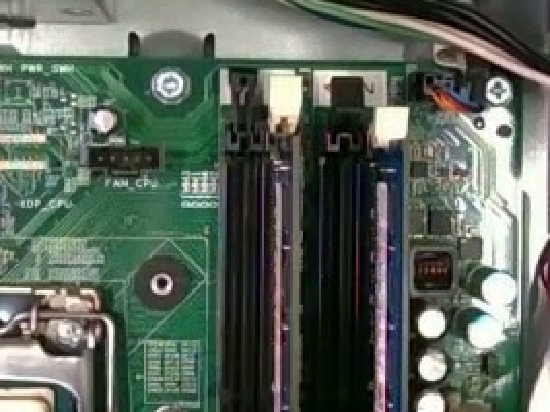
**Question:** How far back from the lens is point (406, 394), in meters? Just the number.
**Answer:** 0.162

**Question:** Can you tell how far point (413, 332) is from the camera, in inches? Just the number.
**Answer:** 6.9

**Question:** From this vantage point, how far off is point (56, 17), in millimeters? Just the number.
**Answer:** 176

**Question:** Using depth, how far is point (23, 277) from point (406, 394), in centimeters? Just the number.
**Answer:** 8.4

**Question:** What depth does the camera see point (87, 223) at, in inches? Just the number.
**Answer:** 7.0

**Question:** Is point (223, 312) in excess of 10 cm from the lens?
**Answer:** yes

